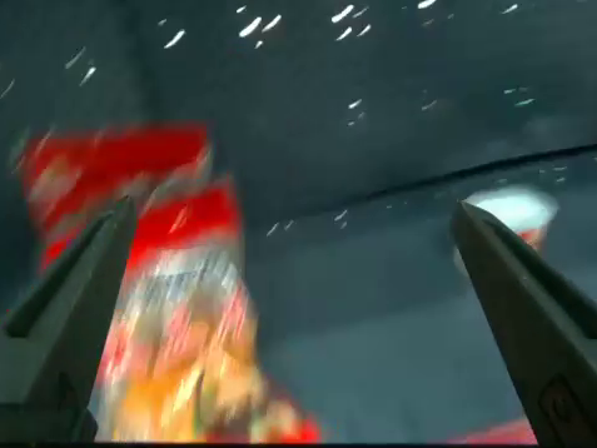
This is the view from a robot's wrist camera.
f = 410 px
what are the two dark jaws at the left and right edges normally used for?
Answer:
gripping and picking things up
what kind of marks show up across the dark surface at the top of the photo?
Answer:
small bright white streaks
Say the depth of the red snack bags near [179, 325].
Answer:
About 0.342 m
Give me the direct distance from pixel [125, 106] to pixel [165, 235].
Answer:
About 0.148 m
As seen in the photo, which lies farther from the camera: pixel [474, 228] or pixel [154, 70]?
Answer:
Pixel [154, 70]
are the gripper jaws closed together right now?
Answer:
No, they're spread wide apart.
how far is it pixel [289, 288] to the red snack bags near [179, 325]
Answer:
About 0.181 m
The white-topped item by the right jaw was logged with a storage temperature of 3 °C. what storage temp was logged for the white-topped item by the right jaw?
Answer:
3 °C
